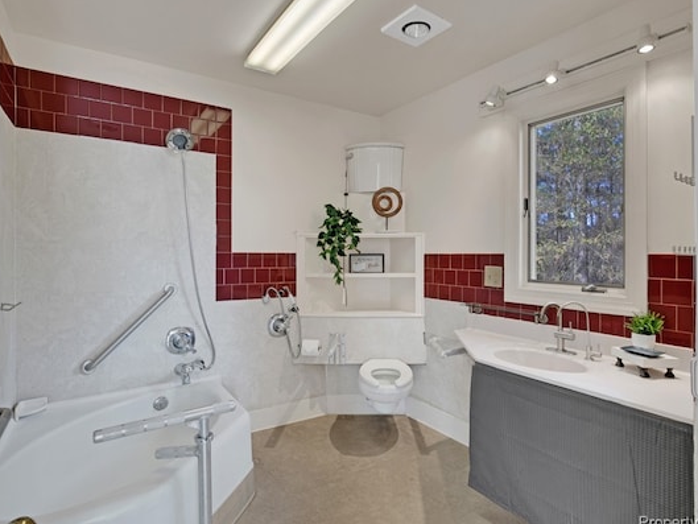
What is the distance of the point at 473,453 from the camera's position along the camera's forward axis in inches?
80.5

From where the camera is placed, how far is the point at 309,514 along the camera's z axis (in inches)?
79.4

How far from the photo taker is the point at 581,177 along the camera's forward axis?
7.10 ft

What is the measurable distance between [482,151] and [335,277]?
1.37m

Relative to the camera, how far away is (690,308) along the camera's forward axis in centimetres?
166

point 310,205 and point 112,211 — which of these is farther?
point 310,205

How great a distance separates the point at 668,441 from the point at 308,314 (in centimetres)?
222

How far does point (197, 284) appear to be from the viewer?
269cm

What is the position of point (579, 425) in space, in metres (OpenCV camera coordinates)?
(0.92, 0.65, 1.55)

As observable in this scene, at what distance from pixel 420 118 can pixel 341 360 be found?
78.1 inches

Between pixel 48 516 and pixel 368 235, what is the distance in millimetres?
2300

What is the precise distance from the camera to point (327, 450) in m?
2.64

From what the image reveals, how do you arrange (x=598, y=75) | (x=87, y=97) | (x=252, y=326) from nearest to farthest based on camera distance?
(x=598, y=75) < (x=87, y=97) < (x=252, y=326)

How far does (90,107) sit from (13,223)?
794 mm

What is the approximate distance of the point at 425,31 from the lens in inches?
80.8

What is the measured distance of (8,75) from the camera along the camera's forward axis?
208 centimetres

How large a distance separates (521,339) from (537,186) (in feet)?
3.08

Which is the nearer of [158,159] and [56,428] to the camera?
[56,428]

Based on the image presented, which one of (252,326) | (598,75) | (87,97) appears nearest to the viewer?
(598,75)

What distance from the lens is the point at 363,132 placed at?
343cm

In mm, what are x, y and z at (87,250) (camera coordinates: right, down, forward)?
(-1547, -72, 2373)

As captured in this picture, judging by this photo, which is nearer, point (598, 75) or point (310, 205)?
point (598, 75)

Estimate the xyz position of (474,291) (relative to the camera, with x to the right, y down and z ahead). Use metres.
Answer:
(0.86, 0.20, 2.66)
